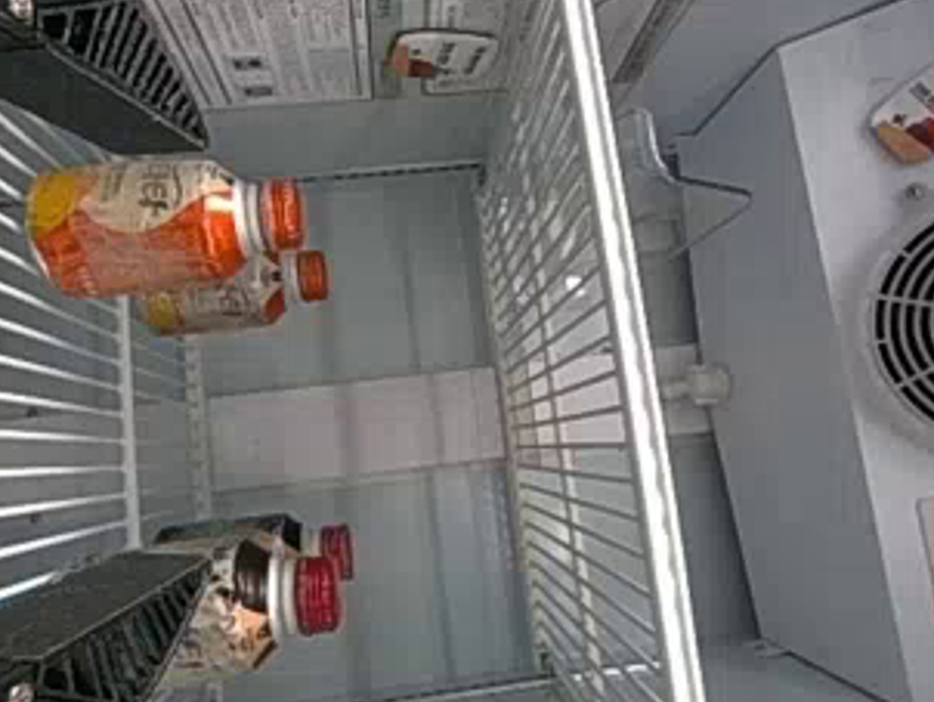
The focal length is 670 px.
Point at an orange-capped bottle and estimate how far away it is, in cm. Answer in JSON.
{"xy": [143, 227], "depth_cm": 32.4}
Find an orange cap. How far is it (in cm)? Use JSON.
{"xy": [282, 196], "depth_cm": 35.2}
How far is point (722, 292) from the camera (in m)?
0.597
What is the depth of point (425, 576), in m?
0.612
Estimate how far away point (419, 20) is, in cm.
41.1
